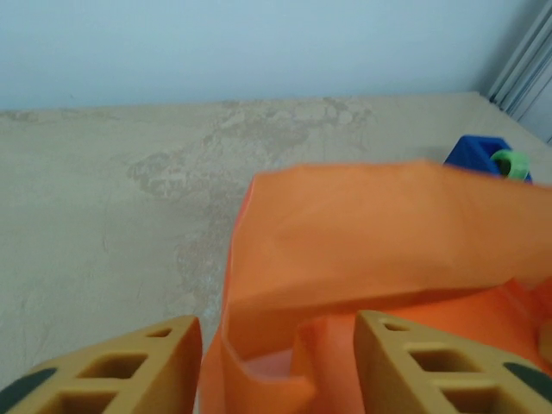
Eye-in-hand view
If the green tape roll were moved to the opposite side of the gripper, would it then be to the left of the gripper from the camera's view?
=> yes
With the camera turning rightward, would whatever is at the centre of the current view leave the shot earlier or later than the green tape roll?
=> earlier
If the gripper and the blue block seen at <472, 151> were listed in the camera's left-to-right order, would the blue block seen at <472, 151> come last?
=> yes
